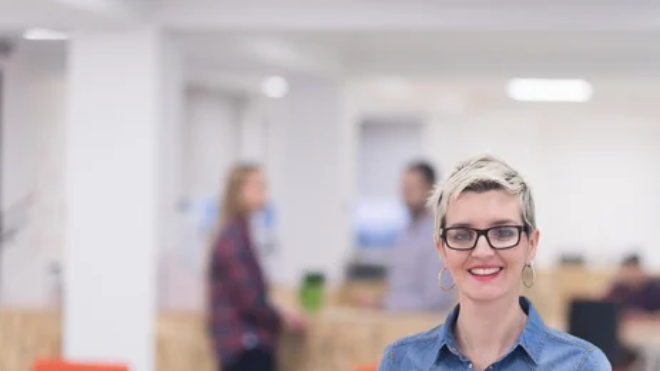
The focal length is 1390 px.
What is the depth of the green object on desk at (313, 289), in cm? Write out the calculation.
Edges: (314, 271), (309, 312)
Actual size ~ 23.2 cm
Apparent size = sqrt((314 - 309)**2 + (312 - 271)**2) = 41 px
Depth = focal length * actual size / apparent size = 1390 * 23.2 / 41 = 786.5 cm
